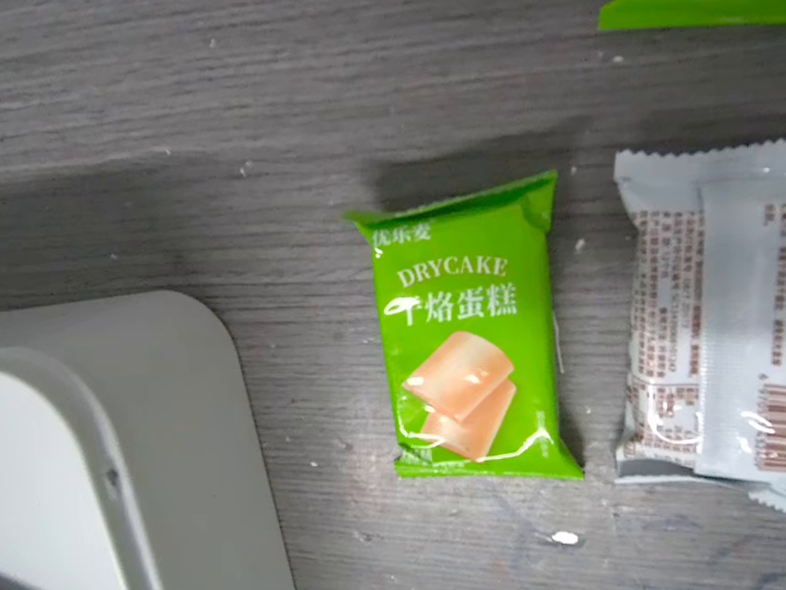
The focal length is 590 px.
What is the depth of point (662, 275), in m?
0.135
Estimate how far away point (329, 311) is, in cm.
17.3
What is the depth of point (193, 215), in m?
0.176
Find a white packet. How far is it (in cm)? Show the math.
Location: (751, 219)
Edge pixels: (754, 145), (755, 498)
Apparent size = sqrt((755 - 754)^2 + (498 - 145)^2) = 353 px
True size ≈ 7.8 cm
Depth = focal length * true size / apparent size = 590 * 7.8 / 353 = 13.0 cm
